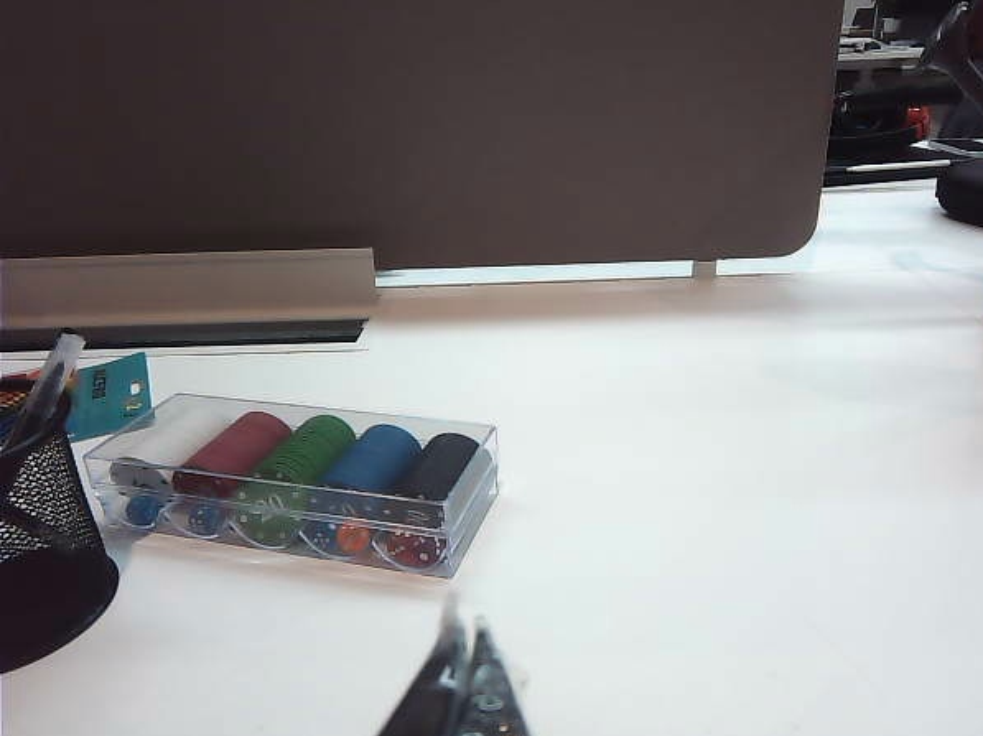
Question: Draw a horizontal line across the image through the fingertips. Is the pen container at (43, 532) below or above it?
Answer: Above.

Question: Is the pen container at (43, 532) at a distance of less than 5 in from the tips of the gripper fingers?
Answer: No.

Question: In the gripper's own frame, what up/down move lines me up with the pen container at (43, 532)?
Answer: Down: 5.9 in.

